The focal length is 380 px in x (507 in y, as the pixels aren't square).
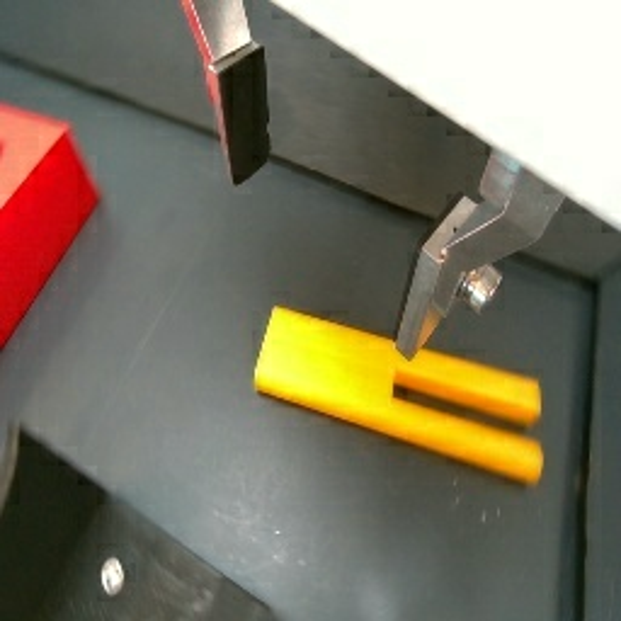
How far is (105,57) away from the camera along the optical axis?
34.5 cm

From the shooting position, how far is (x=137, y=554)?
0.594 ft

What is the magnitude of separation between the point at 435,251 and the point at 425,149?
0.163 m

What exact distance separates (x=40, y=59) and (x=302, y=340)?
368mm

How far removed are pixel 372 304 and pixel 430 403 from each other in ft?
0.193

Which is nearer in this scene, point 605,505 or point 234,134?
point 234,134

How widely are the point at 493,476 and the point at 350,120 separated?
19.5cm

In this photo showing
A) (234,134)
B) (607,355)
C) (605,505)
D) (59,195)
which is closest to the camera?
(234,134)

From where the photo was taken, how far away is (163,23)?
12.43 inches

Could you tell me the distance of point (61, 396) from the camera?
0.742 feet

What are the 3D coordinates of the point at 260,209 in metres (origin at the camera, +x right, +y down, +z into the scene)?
(-0.032, -0.057, 0.284)

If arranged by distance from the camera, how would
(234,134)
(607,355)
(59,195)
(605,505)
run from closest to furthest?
(234,134) → (605,505) → (607,355) → (59,195)

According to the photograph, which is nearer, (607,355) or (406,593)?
(406,593)

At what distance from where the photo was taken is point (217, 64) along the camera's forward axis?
0.126m

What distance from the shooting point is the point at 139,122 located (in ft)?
1.105

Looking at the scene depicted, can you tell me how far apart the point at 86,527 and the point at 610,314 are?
29.7 cm

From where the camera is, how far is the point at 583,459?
0.645ft

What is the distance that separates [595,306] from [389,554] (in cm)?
17.6

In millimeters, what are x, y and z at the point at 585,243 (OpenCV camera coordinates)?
(174, -31, 231)

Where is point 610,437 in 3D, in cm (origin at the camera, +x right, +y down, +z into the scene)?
(15.3, 4.8, 18.6)

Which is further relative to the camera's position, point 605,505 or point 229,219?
point 229,219

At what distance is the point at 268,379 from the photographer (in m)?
0.210

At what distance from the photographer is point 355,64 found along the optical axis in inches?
10.37
